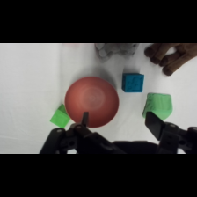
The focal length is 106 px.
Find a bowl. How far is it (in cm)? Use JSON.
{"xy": [91, 101], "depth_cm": 40.6}
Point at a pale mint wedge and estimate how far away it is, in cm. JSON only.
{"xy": [159, 105], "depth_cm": 36.4}
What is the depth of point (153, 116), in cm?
13.1
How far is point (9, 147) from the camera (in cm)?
47.6
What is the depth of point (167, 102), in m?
0.370
